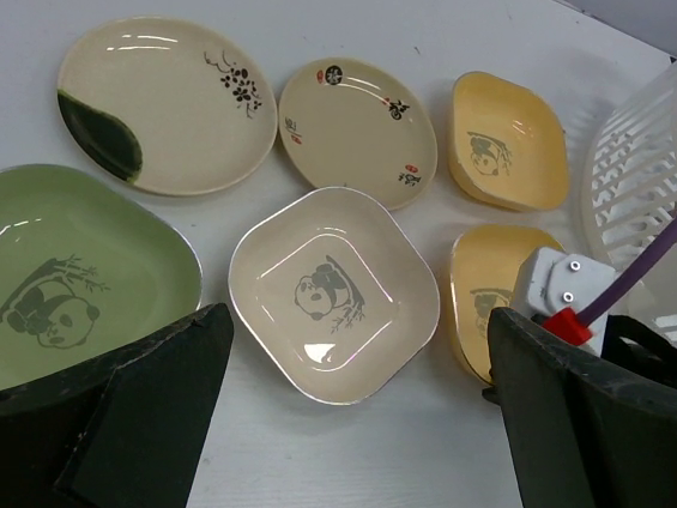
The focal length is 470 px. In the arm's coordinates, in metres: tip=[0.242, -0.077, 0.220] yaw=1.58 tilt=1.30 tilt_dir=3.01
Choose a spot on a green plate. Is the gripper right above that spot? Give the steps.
Green plate: at (72, 283)
Spot straight below the gripper: (233, 386)
Error right in the image ≈ -0.107 m
Error up in the image ≈ 0.058 m
Image right, in the arm's axes = (cos(yaw), sin(yaw)) = (cos(1.58), sin(1.58)) = (-0.009, 1.000)
Image up, in the arm's axes = (-sin(yaw), cos(yaw)) = (-1.000, -0.009)
Move = error right * image right + error up * image up = -0.107 * (-0.009, 1.000) + 0.058 * (-1.000, -0.009) = (-0.057, -0.108) m
New position = tip + move = (0.242, -0.077) + (-0.057, -0.108) = (0.185, -0.185) m
Length of the move = sqrt((-0.057)^2 + (-0.108)^2) = 0.122 m
Lined up (within 0.02 m)? 0.122 >= 0.02, so no
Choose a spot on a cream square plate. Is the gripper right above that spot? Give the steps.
Cream square plate: at (332, 289)
Spot straight below the gripper: (233, 386)
Error right in the image ≈ 0.068 m
Error up in the image ≈ 0.079 m
Image right, in the arm's axes = (cos(yaw), sin(yaw)) = (cos(1.58), sin(1.58)) = (-0.009, 1.000)
Image up, in the arm's axes = (-sin(yaw), cos(yaw)) = (-1.000, -0.009)
Move = error right * image right + error up * image up = 0.068 * (-0.009, 1.000) + 0.079 * (-1.000, -0.009) = (-0.080, 0.067) m
New position = tip + move = (0.242, -0.077) + (-0.080, 0.067) = (0.162, -0.010) m
Length of the move = sqrt((-0.080)^2 + 0.067^2) = 0.104 m
Lined up (within 0.02 m)? 0.104 >= 0.02, so no
